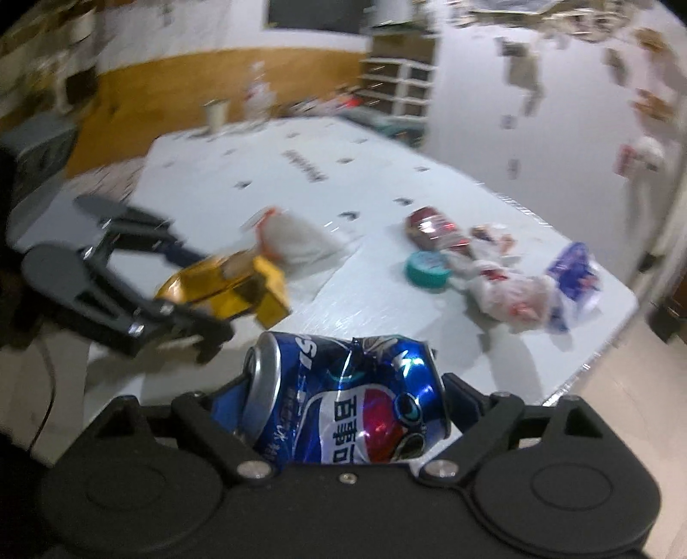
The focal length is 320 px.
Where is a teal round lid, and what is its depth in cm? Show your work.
Location: (425, 268)
Edges: (405, 267), (450, 271)
Apparent size = √((450 - 405)² + (271 - 267)²) = 45 px
True size ≈ 4.9 cm
Depth = focal length × true size / apparent size = 320 × 4.9 / 45 = 34.8 cm
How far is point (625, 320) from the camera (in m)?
0.325
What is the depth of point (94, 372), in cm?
20.1
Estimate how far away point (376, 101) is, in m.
1.343
